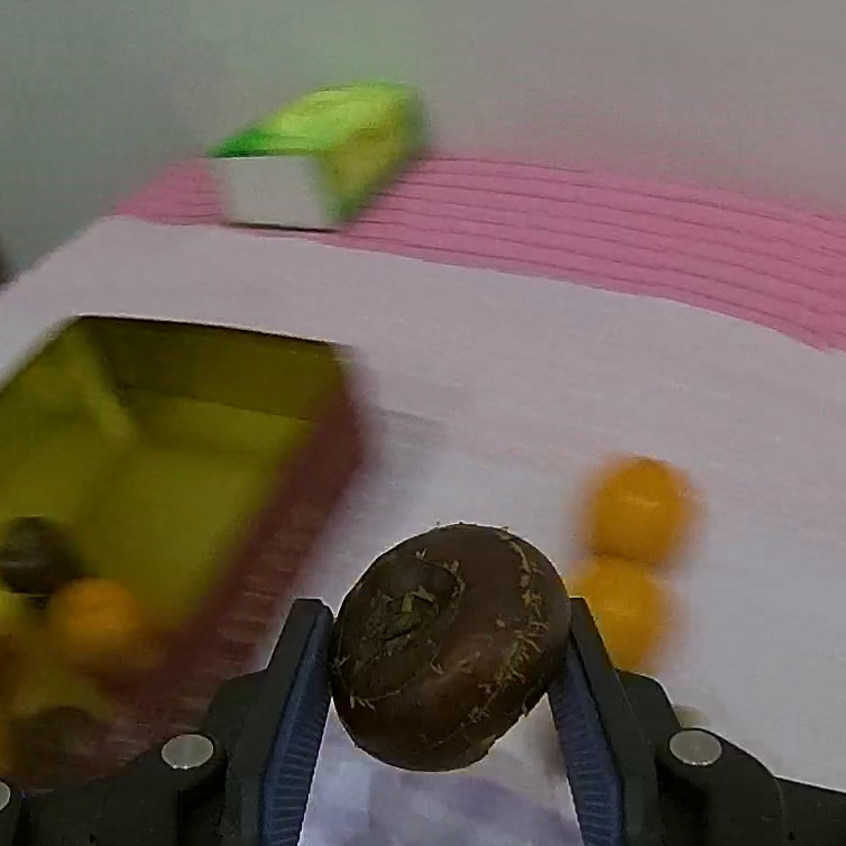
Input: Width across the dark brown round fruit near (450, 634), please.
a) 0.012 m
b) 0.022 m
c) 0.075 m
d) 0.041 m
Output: d) 0.041 m
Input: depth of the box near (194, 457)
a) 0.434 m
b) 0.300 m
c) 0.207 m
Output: b) 0.300 m
